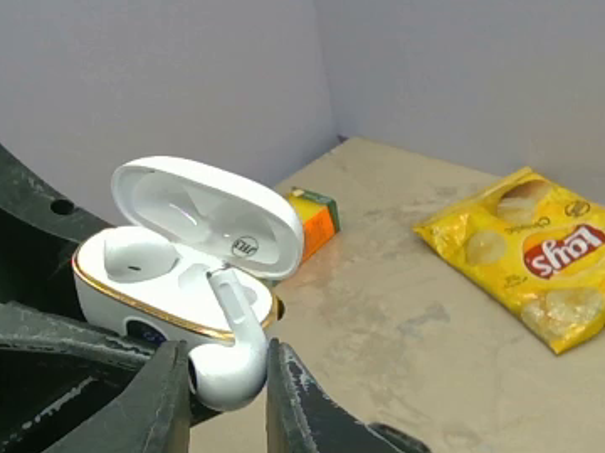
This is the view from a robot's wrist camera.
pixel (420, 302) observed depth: 697 millimetres
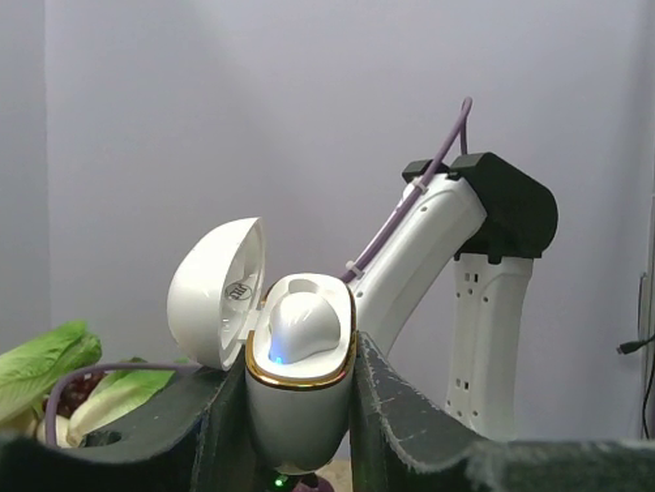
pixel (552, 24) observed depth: 742 millimetres
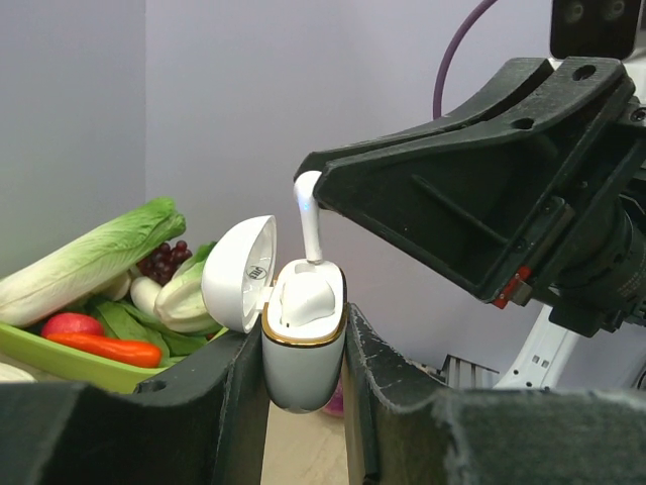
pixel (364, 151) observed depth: 144 millimetres
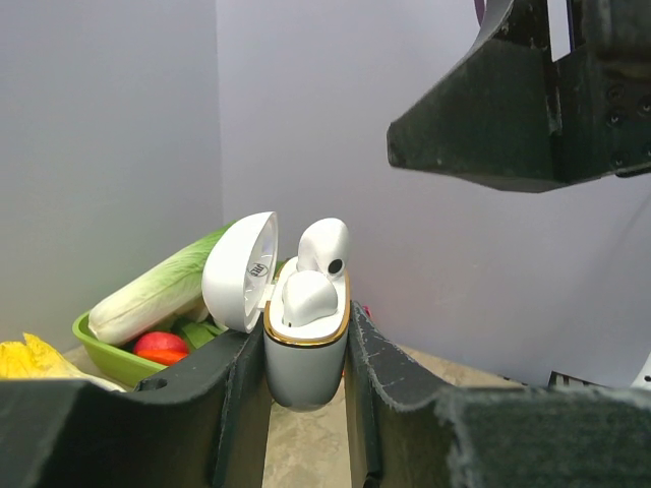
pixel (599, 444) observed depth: 31 millimetres
